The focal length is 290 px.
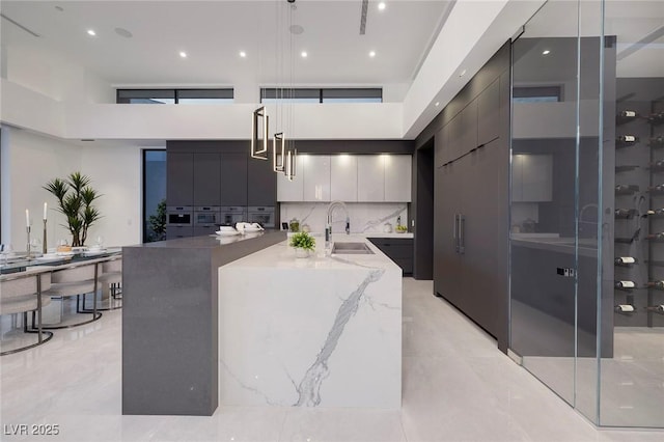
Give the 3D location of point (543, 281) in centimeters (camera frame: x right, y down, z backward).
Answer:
(176, 50, -240)

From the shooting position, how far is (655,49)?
2416mm

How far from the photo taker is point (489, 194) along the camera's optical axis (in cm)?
300

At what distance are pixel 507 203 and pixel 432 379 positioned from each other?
5.50 feet

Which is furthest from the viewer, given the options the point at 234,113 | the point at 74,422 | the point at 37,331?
the point at 234,113

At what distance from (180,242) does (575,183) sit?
295cm

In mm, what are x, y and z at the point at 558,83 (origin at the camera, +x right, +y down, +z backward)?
(1801, -1092, -2295)

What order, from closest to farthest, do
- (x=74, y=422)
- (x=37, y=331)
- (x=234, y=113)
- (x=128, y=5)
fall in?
(x=74, y=422), (x=37, y=331), (x=128, y=5), (x=234, y=113)

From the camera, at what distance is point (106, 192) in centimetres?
652

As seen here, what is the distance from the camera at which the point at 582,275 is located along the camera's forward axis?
2143 millimetres

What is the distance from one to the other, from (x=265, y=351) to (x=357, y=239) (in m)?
2.35

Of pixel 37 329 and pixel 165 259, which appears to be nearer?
pixel 165 259

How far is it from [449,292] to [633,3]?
3.30 metres

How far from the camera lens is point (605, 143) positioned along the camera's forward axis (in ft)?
6.82

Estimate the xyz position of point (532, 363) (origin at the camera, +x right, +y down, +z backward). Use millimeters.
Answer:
(1653, 1175, -2379)

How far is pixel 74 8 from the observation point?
4.10m

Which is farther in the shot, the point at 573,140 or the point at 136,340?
the point at 573,140

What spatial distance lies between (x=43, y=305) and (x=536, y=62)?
5177 millimetres

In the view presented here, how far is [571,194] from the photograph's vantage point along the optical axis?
2.21 m

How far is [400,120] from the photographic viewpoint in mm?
5488

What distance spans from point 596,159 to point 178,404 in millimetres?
3240

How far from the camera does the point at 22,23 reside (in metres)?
4.43

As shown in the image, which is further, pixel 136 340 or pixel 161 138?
pixel 161 138
